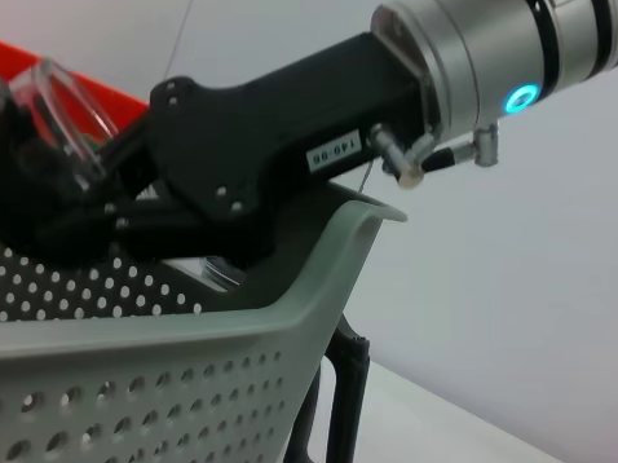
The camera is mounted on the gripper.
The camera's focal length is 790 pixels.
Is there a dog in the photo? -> No, there isn't.
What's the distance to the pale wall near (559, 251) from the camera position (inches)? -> 32.0 inches
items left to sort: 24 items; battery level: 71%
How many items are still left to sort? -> 24 items
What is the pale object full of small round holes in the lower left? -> A plastic basket
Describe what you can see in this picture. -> A black and silver robot arm with a gripper reaches into a pale plastic basket with small holes in its sides. Something bright red shows at the left edge, and a black stand or support is partly visible behind the basket. The background is a plain, pale wall above a white surface.
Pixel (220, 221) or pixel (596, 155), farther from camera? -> pixel (596, 155)
